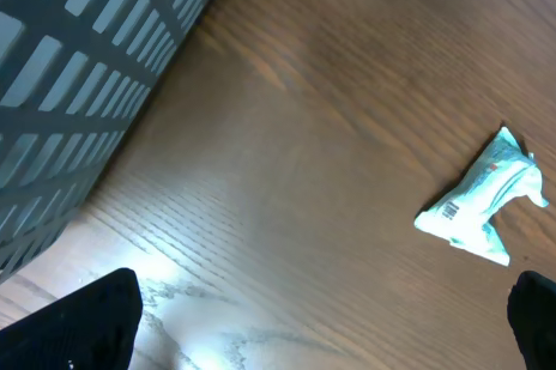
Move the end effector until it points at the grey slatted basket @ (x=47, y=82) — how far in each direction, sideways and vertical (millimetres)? 101mm to the left and 34mm up in the gripper's frame.
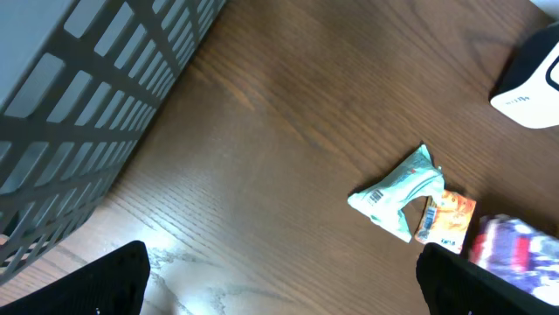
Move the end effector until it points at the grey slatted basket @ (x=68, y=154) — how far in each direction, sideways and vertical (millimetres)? 124mm to the left and 2mm up in the gripper's frame.
